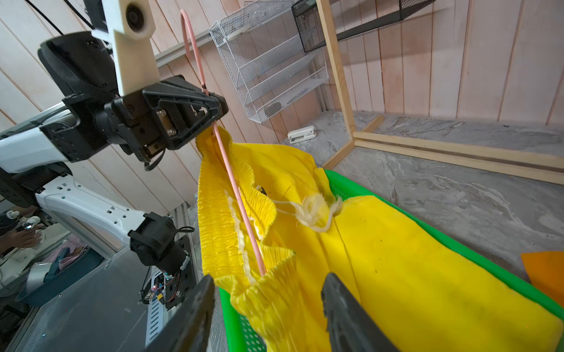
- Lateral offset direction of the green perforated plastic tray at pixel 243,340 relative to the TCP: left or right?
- Left.
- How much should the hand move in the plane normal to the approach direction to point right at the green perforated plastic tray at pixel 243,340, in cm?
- To line the gripper up with the green perforated plastic tray at pixel 243,340 in its own frame, it should move 3.3 cm left and 18.1 cm down.
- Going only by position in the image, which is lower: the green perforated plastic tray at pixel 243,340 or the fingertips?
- The green perforated plastic tray at pixel 243,340 is lower in the image.
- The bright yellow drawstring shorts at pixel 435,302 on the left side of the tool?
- No.
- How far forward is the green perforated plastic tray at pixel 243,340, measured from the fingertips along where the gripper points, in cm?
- 6.3 cm from the fingertips.
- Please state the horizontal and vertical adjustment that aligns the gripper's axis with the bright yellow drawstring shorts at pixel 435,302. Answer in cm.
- It's 14.5 cm right and 8.5 cm down in the gripper's frame.
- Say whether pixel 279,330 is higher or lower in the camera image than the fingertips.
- In the camera image, pixel 279,330 appears lower than the fingertips.
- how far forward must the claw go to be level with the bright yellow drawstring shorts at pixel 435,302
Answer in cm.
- About 4.7 cm, forward only.
